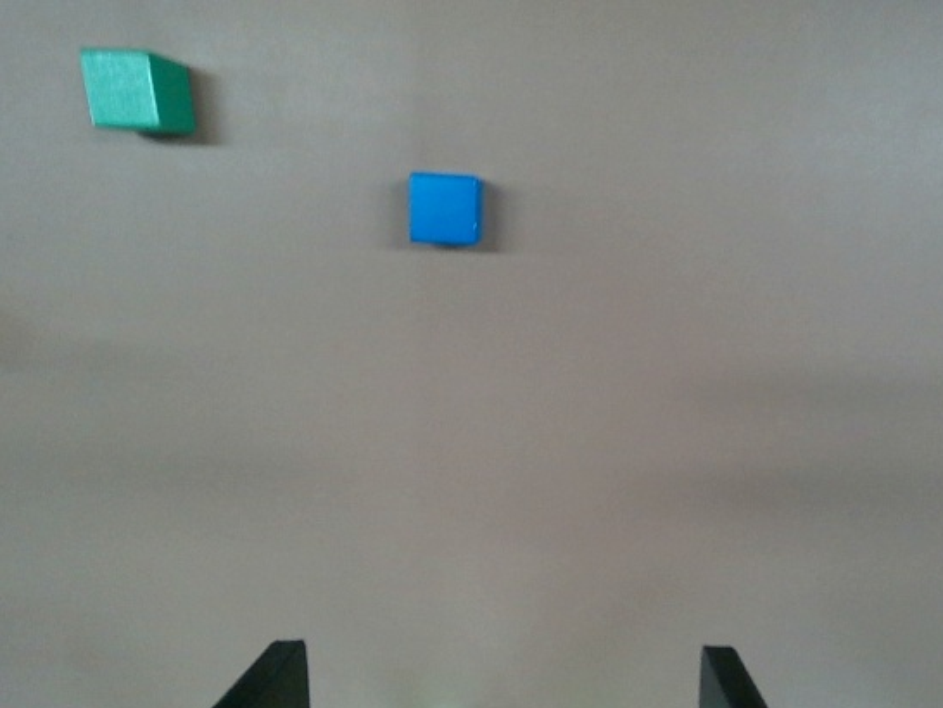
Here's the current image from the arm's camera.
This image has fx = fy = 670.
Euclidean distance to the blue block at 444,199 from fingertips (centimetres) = 39.3
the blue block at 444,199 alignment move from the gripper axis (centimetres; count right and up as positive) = (-6.6, 17.9)
